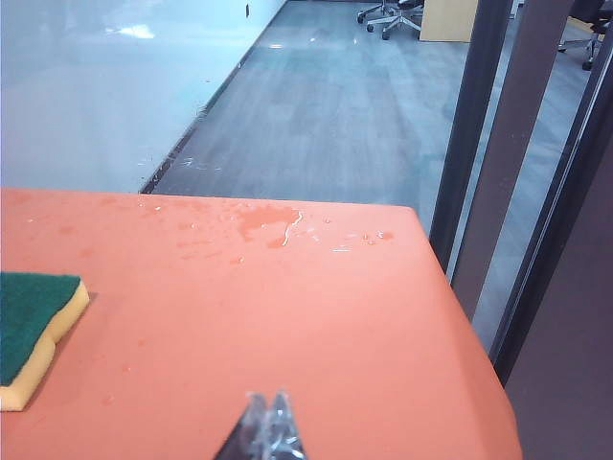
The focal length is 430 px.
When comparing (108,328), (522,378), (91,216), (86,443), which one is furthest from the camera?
(522,378)

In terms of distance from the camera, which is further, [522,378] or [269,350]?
[522,378]

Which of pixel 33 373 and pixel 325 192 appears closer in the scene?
pixel 33 373

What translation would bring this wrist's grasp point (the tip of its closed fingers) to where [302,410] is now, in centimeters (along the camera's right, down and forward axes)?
(0.2, 8.3, 19.3)

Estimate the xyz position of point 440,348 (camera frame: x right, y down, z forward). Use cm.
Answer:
(9.8, 9.1, 33.4)

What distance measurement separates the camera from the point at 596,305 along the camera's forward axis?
495 mm

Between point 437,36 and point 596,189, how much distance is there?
4358 millimetres

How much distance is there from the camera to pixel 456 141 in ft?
1.77

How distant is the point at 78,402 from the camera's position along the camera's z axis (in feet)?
0.95

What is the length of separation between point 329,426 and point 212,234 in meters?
0.24

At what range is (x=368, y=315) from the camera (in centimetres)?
36.1

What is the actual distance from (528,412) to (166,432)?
564 millimetres

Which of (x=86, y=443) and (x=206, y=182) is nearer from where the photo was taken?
(x=86, y=443)

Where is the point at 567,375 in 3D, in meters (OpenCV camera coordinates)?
(0.324, 0.186, 0.555)

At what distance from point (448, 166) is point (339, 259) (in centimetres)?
23.1

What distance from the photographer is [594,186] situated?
0.46 meters

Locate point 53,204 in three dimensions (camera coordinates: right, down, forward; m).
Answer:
(-0.289, -0.027, 0.490)

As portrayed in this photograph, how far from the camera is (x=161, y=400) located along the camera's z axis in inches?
11.52

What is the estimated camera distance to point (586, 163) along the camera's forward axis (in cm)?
44.7

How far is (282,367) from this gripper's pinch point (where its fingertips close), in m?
0.23

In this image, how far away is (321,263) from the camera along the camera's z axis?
1.364 ft

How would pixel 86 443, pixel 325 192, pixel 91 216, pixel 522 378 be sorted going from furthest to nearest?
pixel 325 192 > pixel 522 378 > pixel 91 216 > pixel 86 443

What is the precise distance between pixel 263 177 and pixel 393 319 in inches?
69.00

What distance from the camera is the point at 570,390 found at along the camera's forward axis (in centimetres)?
55.6

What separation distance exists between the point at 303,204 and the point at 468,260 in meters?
0.20

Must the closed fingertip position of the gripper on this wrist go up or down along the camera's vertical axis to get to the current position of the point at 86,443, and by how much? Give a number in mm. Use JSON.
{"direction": "down", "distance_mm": 94}

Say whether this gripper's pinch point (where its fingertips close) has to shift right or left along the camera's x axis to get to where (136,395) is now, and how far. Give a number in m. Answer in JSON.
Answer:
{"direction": "left", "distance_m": 0.109}
